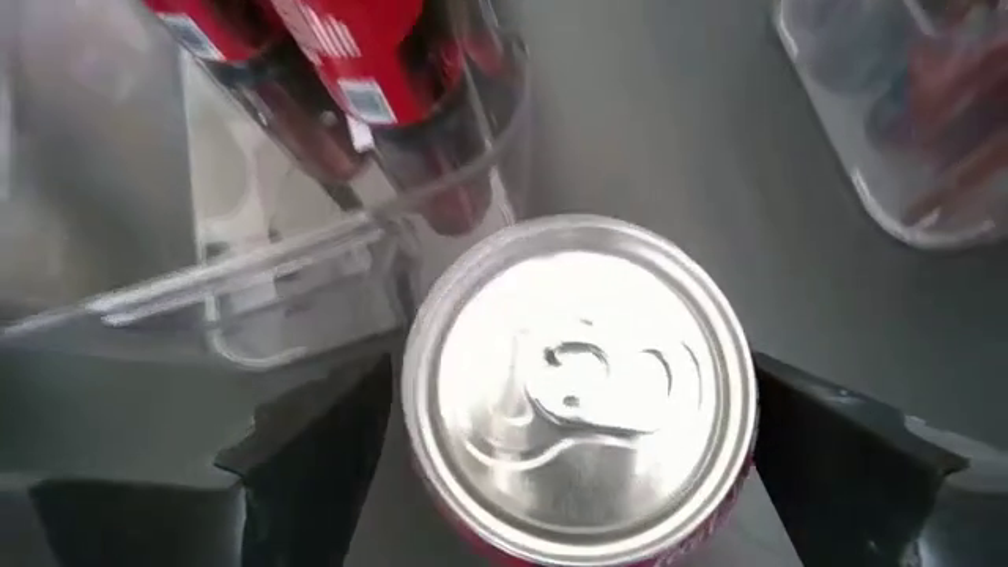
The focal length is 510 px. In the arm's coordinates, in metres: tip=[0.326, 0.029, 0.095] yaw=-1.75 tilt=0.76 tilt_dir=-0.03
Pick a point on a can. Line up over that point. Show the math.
Can: pixel (578, 378)
Where the gripper would land: (563, 375)
Gap right in the image ≈ 0.004 m
Gap up in the image ≈ -0.006 m
Image right, in the arm's axes = (cos(yaw), sin(yaw)) = (cos(-1.75), sin(-1.75)) = (-0.178, -0.984)
Image up, in the arm's axes = (-sin(yaw), cos(yaw)) = (0.984, -0.178)
Move = gap right × image right + gap up × image up = 0.004 × (-0.178, -0.984) + (-0.006) × (0.984, -0.178) = (-0.007, -0.003) m
Goal = tip + move = (0.326, 0.029) + (-0.007, -0.003) = (0.319, 0.026) m
Distance to move = √((-0.007)² + (-0.003)²) = 0.008 m
Lined up already (within 0.02 m)? 0.008 < 0.02, so yes
